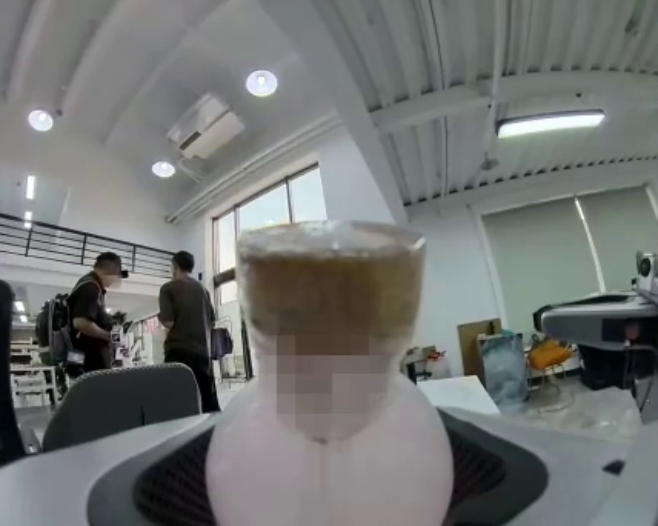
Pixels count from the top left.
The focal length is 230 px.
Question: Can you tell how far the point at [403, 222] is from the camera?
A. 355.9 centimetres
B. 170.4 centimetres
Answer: A.

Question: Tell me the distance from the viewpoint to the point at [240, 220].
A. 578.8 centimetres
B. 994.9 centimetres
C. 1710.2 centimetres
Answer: A.

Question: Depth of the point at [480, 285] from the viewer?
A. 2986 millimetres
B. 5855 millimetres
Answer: A.

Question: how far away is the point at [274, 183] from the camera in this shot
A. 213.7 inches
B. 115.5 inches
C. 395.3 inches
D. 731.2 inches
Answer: A.

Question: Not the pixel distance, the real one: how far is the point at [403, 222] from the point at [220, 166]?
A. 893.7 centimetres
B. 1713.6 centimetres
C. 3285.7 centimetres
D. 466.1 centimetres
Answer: D.

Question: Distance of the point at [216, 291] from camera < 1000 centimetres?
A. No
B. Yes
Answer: B.

